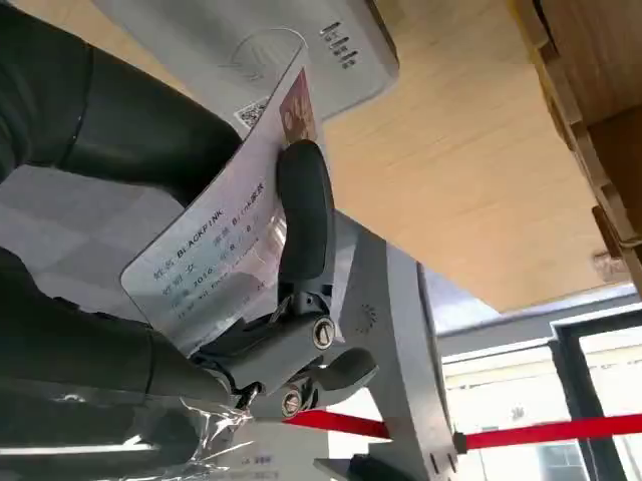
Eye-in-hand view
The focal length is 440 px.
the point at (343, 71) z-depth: 19.2 centimeters.
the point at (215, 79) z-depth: 19.1 centimeters.
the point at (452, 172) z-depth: 31.6 centimeters.
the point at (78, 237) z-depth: 194.6 centimeters.
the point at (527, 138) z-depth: 28.9 centimeters.
